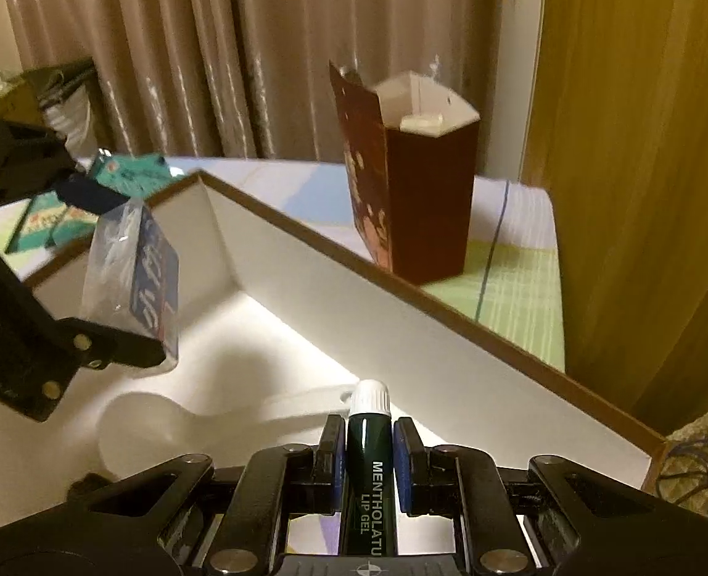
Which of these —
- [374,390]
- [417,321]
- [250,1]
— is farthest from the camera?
[250,1]

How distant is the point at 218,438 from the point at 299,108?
4.241ft

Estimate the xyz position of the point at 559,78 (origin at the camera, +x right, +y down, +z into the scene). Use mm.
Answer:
(209, -219, 402)

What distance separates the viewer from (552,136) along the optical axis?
45.4 cm

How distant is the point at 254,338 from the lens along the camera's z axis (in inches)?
14.62

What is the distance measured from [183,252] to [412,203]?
18.9cm

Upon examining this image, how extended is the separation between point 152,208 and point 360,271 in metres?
0.181

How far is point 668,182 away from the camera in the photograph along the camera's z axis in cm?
43.5

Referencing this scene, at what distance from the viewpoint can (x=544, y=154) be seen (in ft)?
1.554

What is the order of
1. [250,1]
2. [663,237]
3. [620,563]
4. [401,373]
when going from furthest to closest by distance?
[250,1], [663,237], [401,373], [620,563]

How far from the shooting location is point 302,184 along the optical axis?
20.75 inches

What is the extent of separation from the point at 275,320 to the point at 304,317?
4.9 centimetres

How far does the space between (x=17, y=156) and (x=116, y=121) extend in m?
1.604

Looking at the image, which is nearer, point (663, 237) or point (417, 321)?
point (417, 321)

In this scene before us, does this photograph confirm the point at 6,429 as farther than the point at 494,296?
No

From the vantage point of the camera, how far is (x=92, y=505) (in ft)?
0.205

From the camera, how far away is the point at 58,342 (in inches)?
5.71

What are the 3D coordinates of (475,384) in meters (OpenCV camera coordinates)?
(0.064, 0.051, 0.233)

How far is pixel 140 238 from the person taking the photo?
0.669 ft

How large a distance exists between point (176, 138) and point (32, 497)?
4.893 ft

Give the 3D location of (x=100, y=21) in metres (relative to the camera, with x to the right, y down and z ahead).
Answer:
(-0.873, -0.934, 1.207)

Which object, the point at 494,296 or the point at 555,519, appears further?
the point at 494,296

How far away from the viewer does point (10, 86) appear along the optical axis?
39.50 inches
